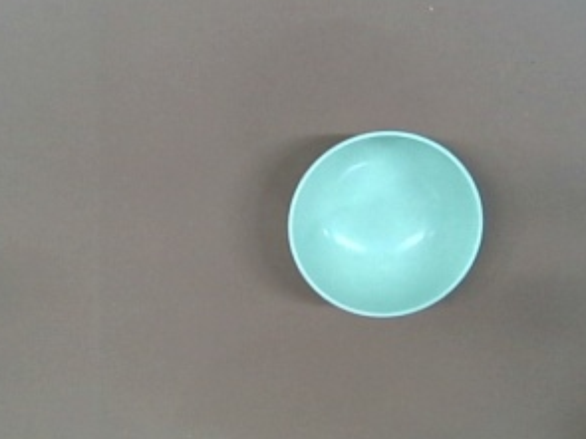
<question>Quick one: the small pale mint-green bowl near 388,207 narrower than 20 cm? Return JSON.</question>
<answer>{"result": true}</answer>
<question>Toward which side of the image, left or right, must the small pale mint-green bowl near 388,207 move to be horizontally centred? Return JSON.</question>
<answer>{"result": "left"}</answer>
